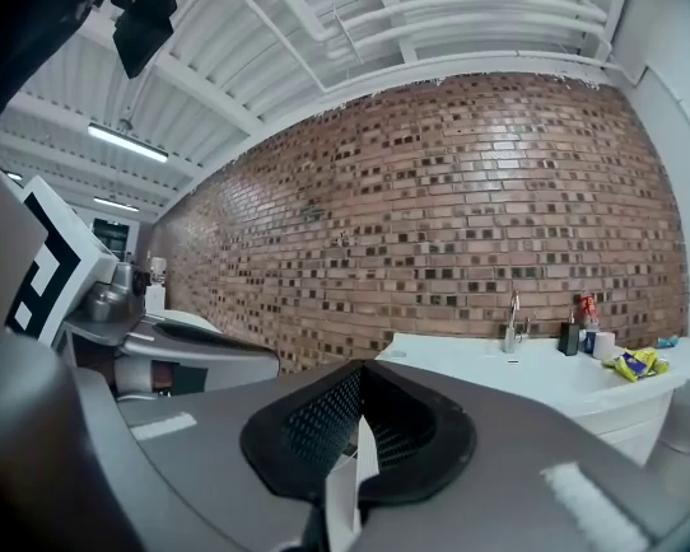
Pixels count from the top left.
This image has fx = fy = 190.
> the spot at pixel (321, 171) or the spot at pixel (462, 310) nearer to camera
spot at pixel (462, 310)
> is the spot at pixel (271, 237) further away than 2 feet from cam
yes
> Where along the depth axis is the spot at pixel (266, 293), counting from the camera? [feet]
4.4
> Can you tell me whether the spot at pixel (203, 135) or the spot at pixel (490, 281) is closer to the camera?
spot at pixel (490, 281)
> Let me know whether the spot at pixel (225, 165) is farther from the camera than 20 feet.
no
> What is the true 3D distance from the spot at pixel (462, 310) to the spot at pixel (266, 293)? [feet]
4.0
